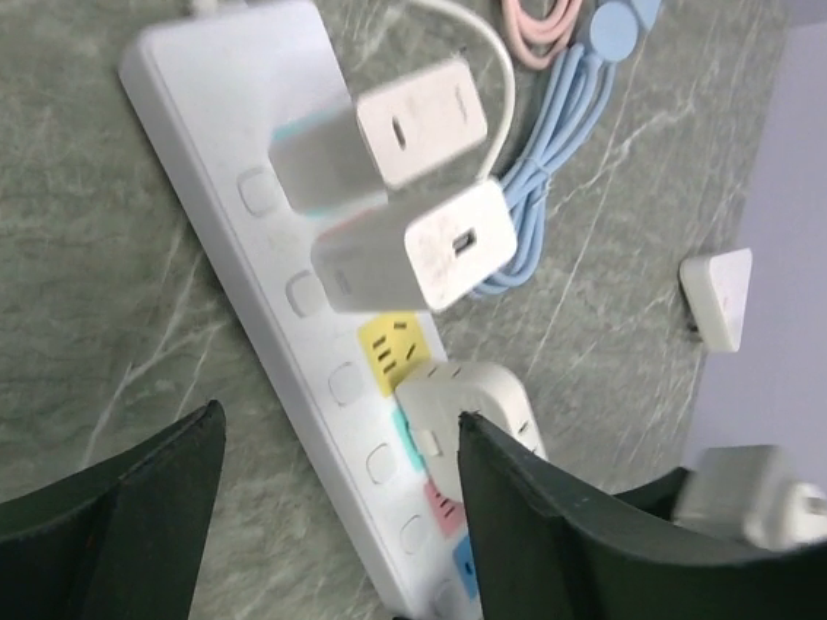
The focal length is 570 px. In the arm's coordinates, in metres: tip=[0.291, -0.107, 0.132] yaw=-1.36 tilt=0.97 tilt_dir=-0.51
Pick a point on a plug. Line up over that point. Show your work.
Plug: pixel (438, 393)
Going straight down, the gripper lands at: (148, 349)
Gap right in the image ≈ 0.091 m
Gap up in the image ≈ -0.019 m
Image right, in the arm's axes = (cos(yaw), sin(yaw)) = (cos(-1.36), sin(-1.36)) = (0.209, -0.978)
Image up, in the arm's axes = (-sin(yaw), cos(yaw)) = (0.978, 0.209)
Move = gap right × image right + gap up × image up = 0.091 × (0.209, -0.978) + (-0.019) × (0.978, 0.209) = (0.000, -0.093) m
Goal = tip + move = (0.291, -0.107) + (0.000, -0.093) = (0.291, -0.200) m
Distance to move = √(0.000² + (-0.093)²) = 0.093 m
Lined up already (within 0.02 m)? 0.093 ≥ 0.02, so no
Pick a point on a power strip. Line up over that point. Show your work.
Power strip: pixel (220, 83)
Going straight down, the gripper lands at: (148, 349)
Gap right in the image ≈ 0.018 m
Gap up in the image ≈ 0.099 m
Image right, in the arm's axes = (cos(yaw), sin(yaw)) = (cos(-1.36), sin(-1.36)) = (0.209, -0.978)
Image up, in the arm's axes = (-sin(yaw), cos(yaw)) = (0.978, 0.209)
Move = gap right × image right + gap up × image up = 0.018 × (0.209, -0.978) + 0.099 × (0.978, 0.209) = (0.101, 0.003) m
Goal = tip + move = (0.291, -0.107) + (0.101, 0.003) = (0.392, -0.104) m
Distance to move = √(0.101² + 0.003²) = 0.101 m
Lined up already (within 0.02 m)? 0.101 ≥ 0.02, so no
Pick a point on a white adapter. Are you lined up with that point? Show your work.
White adapter: pixel (414, 254)
Going straight down, the gripper lands at: (148, 349)
Gap right in the image ≈ 0.049 m
Gap up in the image ≈ 0.041 m
Image right, in the arm's axes = (cos(yaw), sin(yaw)) = (cos(-1.36), sin(-1.36)) = (0.209, -0.978)
Image up, in the arm's axes = (-sin(yaw), cos(yaw)) = (0.978, 0.209)
Move = gap right × image right + gap up × image up = 0.049 × (0.209, -0.978) + 0.041 × (0.978, 0.209) = (0.050, -0.039) m
Goal = tip + move = (0.291, -0.107) + (0.050, -0.039) = (0.341, -0.146) m
Distance to move = √(0.050² + (-0.039)²) = 0.063 m
Lined up (within 0.02 m)? 0.063 ≥ 0.02, so no
